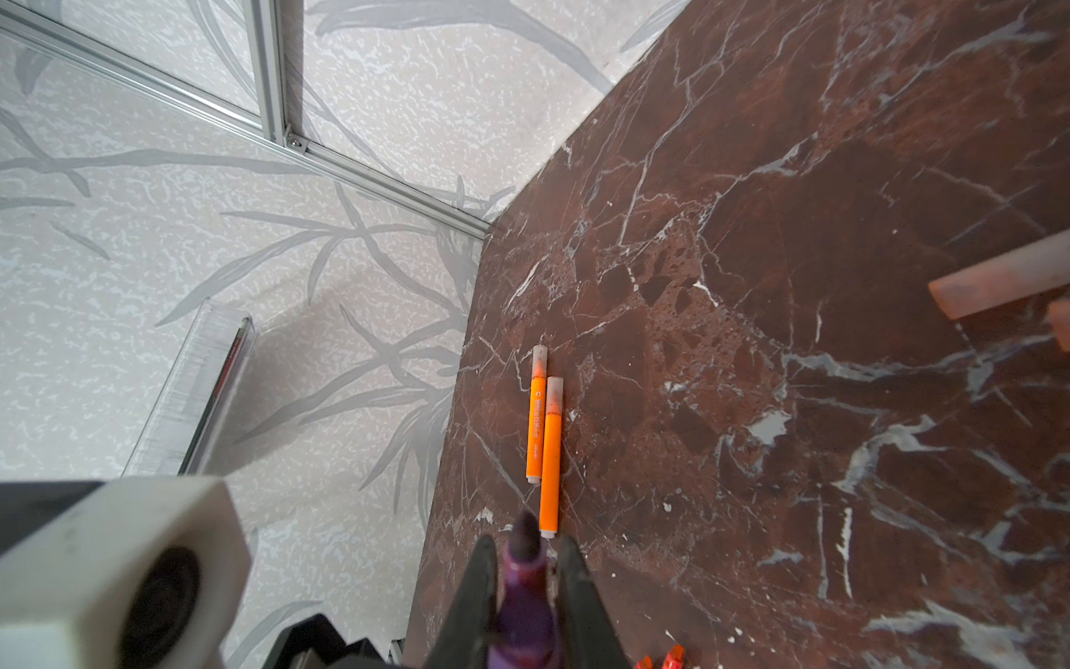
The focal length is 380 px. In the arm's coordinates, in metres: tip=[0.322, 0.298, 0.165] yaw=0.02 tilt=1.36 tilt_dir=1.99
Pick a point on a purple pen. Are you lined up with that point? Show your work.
Purple pen: pixel (525, 617)
Where the gripper would land if lowered straight down: (516, 552)
Error right in the picture ≈ 0.008 m
Error up in the picture ≈ -0.013 m
Picture right, in the arm's axes = (cos(yaw), sin(yaw)) = (cos(0.02), sin(0.02)) = (1.000, 0.020)
Picture up, in the arm's axes = (-sin(yaw), cos(yaw)) = (-0.020, 1.000)
Move = error right × picture right + error up × picture up = 0.008 × (1.000, 0.020) + (-0.013) × (-0.020, 1.000) = (0.008, -0.013) m
Goal = tip + move = (0.322, 0.298) + (0.008, -0.013) = (0.330, 0.285) m
Length of the move = √(0.008² + (-0.013)²) = 0.015 m
Lined up (within 0.02 m)? 0.015 < 0.02, so yes
